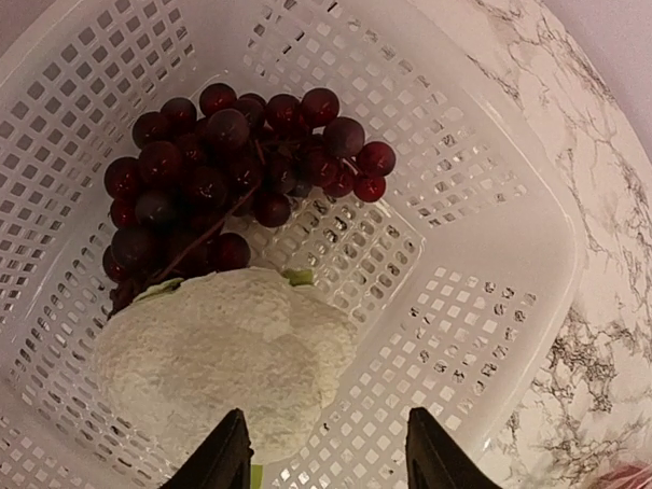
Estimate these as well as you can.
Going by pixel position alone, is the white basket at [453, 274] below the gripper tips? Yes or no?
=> no
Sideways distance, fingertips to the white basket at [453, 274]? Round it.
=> 8cm right
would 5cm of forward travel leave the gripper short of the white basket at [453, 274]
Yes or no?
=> yes
